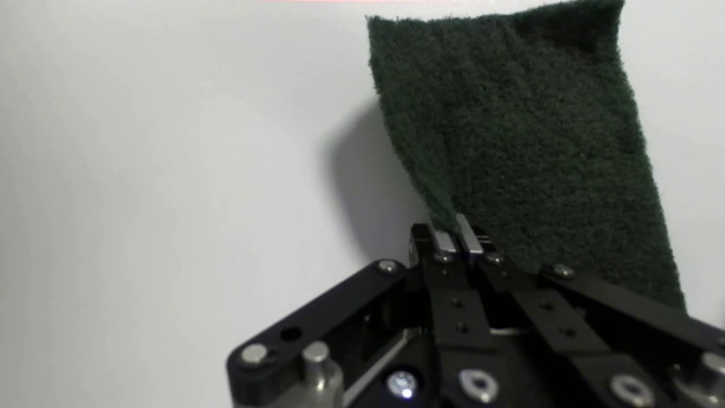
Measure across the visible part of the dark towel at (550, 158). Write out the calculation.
Actual span ≈ 9.9 cm
Edges: (414, 186), (644, 139)
Span in pixels = √((644 - 414)² + (186 - 139)²) = 235 px
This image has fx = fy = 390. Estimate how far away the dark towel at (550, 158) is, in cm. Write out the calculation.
Distance = focal length × actual span / span in pixels = 390 × 9.9 / 235 = 16.4 cm
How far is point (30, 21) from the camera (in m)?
0.181
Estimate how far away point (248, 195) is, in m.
0.188
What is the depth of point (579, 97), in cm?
16.5
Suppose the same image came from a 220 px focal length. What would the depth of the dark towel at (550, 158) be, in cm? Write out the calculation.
Distance = focal length × actual span / span in pixels = 220 × 9.9 / 235 = 9.3 cm
